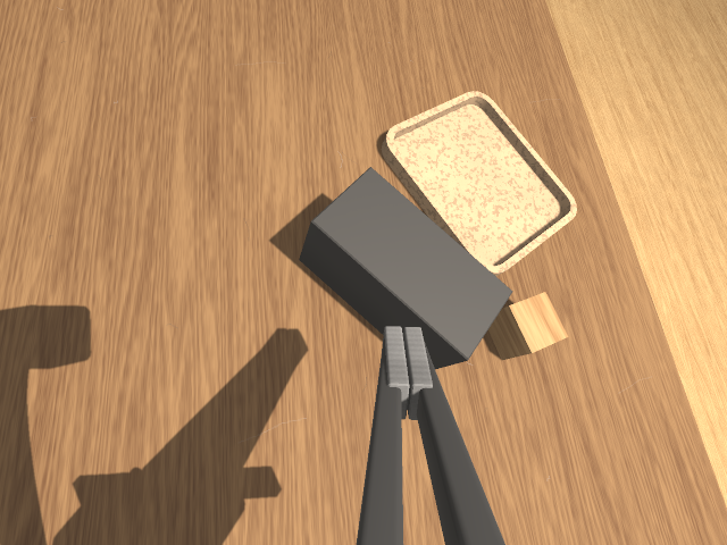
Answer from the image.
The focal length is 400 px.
Is the gap between the camera and the tray at pixel 478,179 smaller than 500 mm? Write 1 for yes and 0 for no.
Answer:
1
Which one is deeper in the image, the box at pixel 402,269 or pixel 619,514?
Answer:
Pixel 619,514
What depth would a depth sensor at the camera report for the cube at pixel 526,327? No need to be exact.
Answer:
250 mm
Depth estimate for pixel 42,107, please. No need to be exact.
Answer:
249 mm
